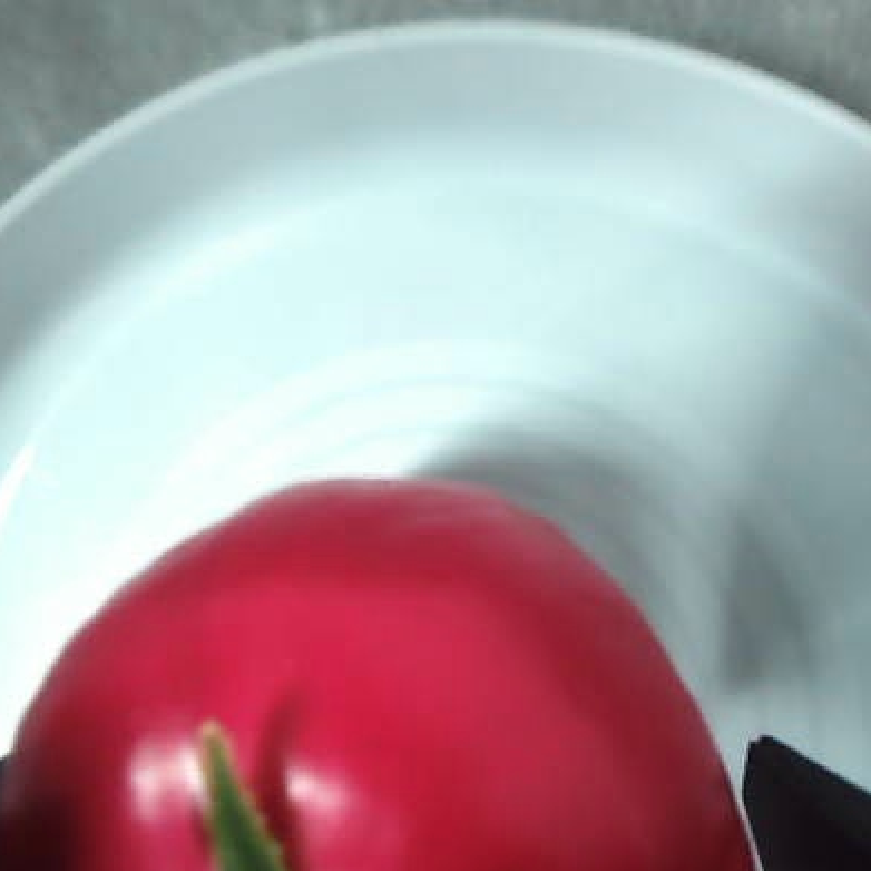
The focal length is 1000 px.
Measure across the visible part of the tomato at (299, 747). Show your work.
Actual size ≈ 6.4 cm
Edge pixels: (30, 711), (733, 805)
Size in pixels = √((733 − 30)² + (805 − 711)²) = 709 px
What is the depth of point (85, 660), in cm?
8.9
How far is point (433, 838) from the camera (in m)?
0.07
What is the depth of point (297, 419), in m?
0.15
